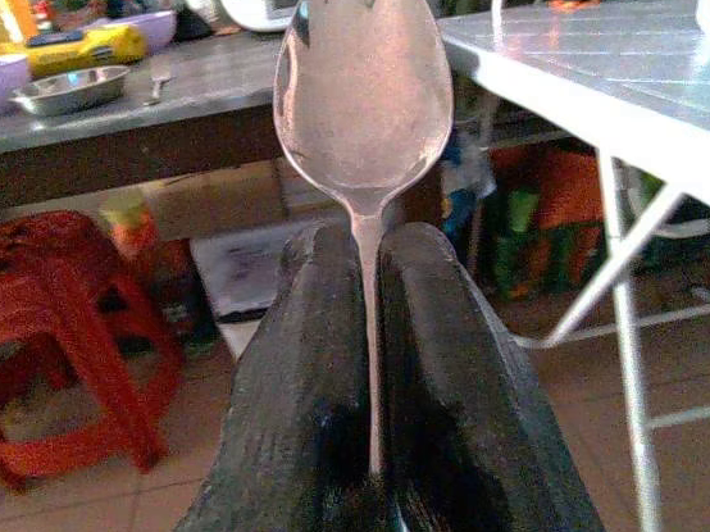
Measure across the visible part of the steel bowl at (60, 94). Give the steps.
Physical size ≈ 12.5 cm
Opposite edges: (20, 104), (123, 79)
Apparent size = √((123 − 20)² + (104 − 79)²) = 106 px
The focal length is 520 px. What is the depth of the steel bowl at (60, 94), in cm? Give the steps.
Depth = focal length × physical size / apparent size = 520 × 12.5 / 106 = 61.3 cm
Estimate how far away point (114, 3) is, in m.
1.083
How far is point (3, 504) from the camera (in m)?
1.005
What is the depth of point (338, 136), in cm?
12.2
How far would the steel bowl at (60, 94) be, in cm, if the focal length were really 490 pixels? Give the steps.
Depth = focal length × physical size / apparent size = 490 × 12.5 / 106 = 57.8 cm
